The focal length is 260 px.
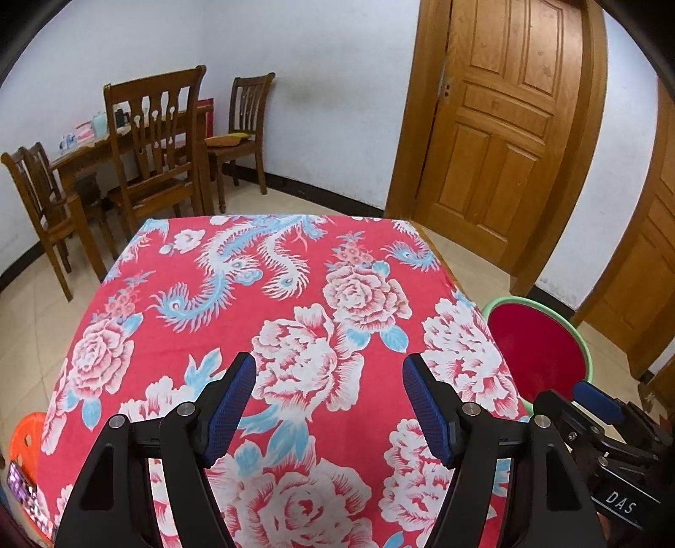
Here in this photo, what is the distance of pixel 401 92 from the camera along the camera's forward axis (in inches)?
39.68

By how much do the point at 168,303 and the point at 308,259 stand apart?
20.6cm

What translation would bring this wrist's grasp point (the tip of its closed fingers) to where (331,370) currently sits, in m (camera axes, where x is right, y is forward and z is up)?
(0.000, 0.118, -0.046)

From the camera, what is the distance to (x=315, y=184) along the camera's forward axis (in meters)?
1.652

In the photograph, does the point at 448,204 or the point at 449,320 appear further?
the point at 448,204

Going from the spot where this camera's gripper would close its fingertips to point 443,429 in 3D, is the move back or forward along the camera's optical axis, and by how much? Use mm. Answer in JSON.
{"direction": "back", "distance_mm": 62}

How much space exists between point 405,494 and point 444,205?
161.6 centimetres

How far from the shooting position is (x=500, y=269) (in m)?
1.397

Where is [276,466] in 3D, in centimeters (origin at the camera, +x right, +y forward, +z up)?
(-4.5, 17.4, -14.5)

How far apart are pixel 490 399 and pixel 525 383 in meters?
0.346

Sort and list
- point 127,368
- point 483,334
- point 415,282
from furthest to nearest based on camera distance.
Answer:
point 415,282
point 483,334
point 127,368

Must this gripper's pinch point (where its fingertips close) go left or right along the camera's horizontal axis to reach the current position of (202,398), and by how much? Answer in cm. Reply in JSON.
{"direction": "left", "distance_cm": 4.6}

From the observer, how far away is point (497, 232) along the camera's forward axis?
1.317 m

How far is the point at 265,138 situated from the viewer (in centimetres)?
163.4

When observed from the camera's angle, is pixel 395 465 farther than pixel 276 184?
No

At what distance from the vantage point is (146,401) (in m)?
0.191

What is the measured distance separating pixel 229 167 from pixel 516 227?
2.172 metres

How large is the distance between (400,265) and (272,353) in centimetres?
23.5

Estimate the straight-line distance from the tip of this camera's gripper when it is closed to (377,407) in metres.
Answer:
0.127

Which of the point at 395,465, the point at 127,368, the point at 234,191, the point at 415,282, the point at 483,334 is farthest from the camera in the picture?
the point at 234,191

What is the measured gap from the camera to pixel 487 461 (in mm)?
50

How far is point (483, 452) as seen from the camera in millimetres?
54

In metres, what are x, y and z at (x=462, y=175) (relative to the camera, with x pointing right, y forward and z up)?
(0.769, 1.297, 0.665)

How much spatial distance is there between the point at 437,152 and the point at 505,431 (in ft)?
5.314

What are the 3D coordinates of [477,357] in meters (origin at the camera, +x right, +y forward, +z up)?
(0.175, 0.271, -0.083)

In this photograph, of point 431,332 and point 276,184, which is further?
point 276,184

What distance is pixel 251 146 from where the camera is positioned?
148.1 cm
